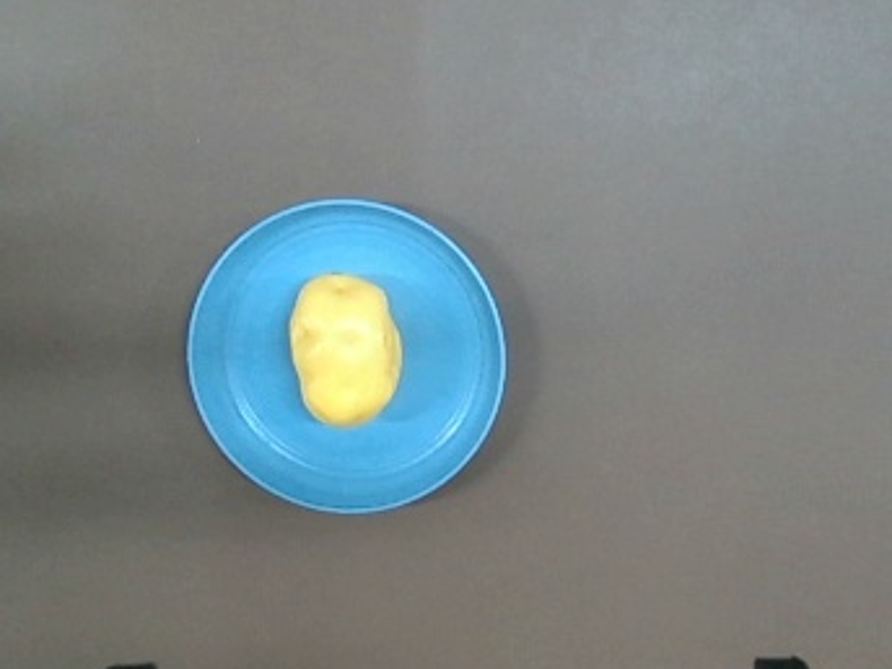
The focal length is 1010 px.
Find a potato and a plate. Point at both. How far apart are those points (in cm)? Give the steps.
Potato: at (348, 351), depth ≈ 57.9 cm
Plate: at (442, 423), depth ≈ 63.6 cm
Difference across the image ≈ 6.9 cm
Depth difference = 63.6 − 57.9 = 5.7 cm
Straight-line distance = √(difference across the image² + depth difference²) = √(6.9² + 5.7²) = 8.9 cm
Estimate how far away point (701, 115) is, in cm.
61.5
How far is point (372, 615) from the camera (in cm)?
66.5
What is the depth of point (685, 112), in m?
0.61
